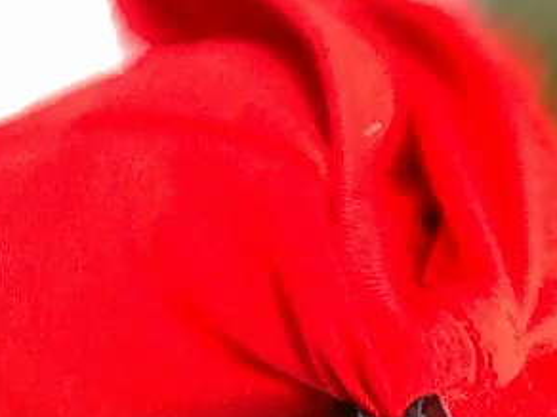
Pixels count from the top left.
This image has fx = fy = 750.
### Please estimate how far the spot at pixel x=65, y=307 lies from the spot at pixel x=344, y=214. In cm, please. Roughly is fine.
I get 5 centimeters.

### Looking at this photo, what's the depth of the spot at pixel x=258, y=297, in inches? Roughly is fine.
Maybe 5 inches.

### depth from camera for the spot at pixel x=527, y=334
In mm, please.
Estimated at 135 millimeters.

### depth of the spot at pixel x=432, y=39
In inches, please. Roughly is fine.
6 inches from the camera.

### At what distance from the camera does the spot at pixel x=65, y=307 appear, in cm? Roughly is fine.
That's 14 centimeters.

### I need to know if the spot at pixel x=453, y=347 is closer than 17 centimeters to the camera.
Yes.

